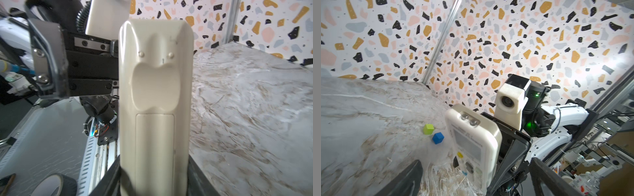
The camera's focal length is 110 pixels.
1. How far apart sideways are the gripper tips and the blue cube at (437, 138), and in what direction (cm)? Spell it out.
left by fifteen centimetres
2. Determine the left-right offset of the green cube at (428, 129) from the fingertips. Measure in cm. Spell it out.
left by nineteen centimetres
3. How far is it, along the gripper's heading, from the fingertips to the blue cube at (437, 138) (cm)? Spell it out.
twenty-seven centimetres
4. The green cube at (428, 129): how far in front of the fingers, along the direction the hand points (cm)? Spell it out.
thirty centimetres
